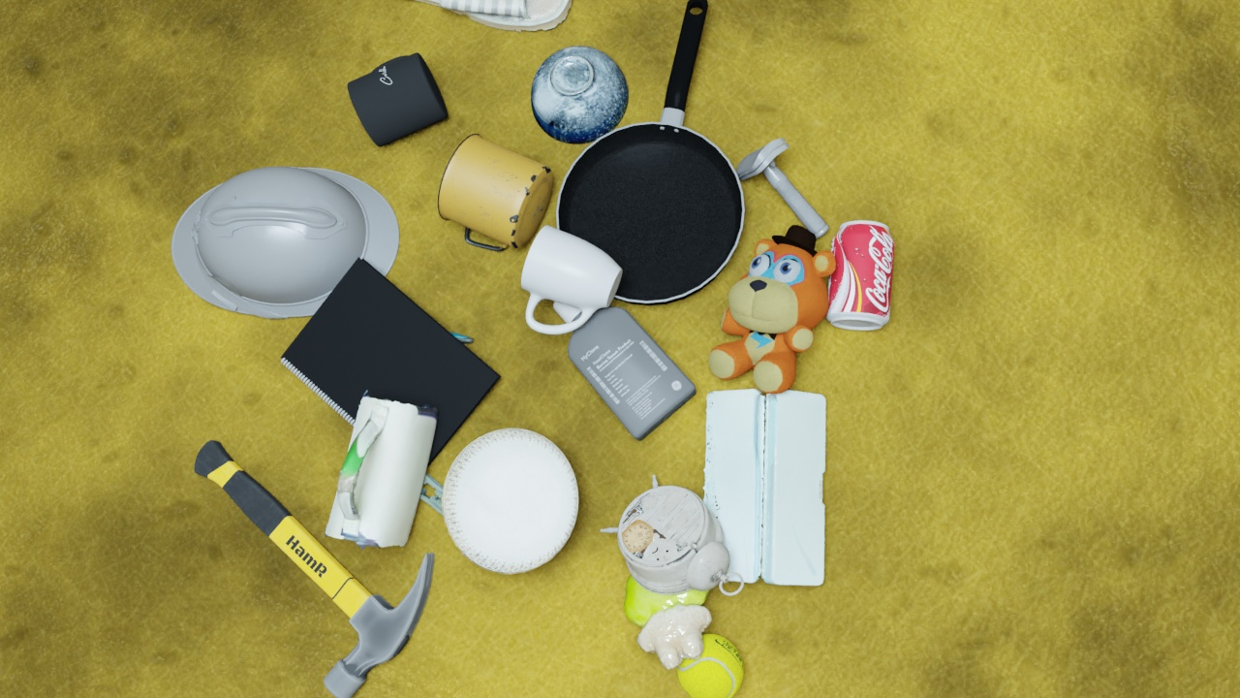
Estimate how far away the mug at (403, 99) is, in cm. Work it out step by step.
Edge pixels: (358, 116), (436, 82)
Physical span ≈ 9.9 cm
Span in pixels = sqrt((436 - 358)^2 + (116 - 82)^2) = 85 px
Focal length ≈ 890 px
Distance from the camera = focal length * physical span / span in pixels = 890 * 9.9 / 85 = 103.7 cm
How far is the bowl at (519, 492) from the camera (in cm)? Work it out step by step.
Edge pixels: (510, 428), (510, 574)
Physical span ≈ 15.4 cm
Span in pixels = 574 - 428 = 146 px
Distance from the camera = focal length * physical span / span in pixels = 890 * 15.4 / 146 = 93.9 cm
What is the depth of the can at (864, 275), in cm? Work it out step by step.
Edge pixels: (865, 220), (857, 330)
Physical span ≈ 11.5 cm
Span in pixels = sqrt((865 - 857)^2 + (330 - 220)^2) = 110 px
Distance from the camera = focal length * physical span / span in pixels = 890 * 11.5 / 110 = 93.0 cm
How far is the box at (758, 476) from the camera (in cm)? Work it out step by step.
Edge pixels: (755, 389), (753, 582)
Physical span ≈ 20.0 cm
Span in pixels = sqrt((755 - 753)^2 + (582 - 389)^2) = 193 px
Distance from the camera = focal length * physical span / span in pixels = 890 * 20.0 / 193 = 92.2 cm
